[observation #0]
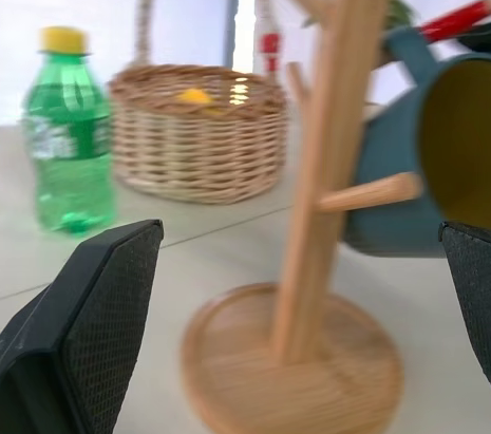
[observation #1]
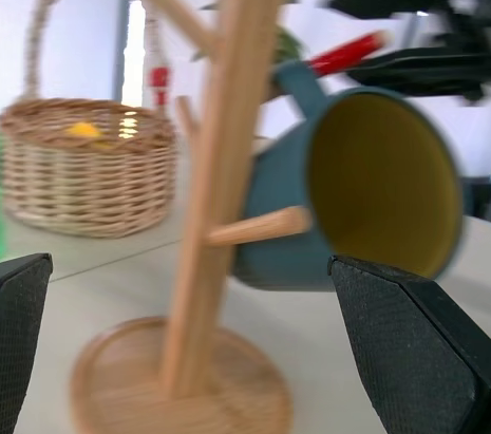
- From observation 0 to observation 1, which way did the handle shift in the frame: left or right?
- Left.
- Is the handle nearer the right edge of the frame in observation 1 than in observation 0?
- No.
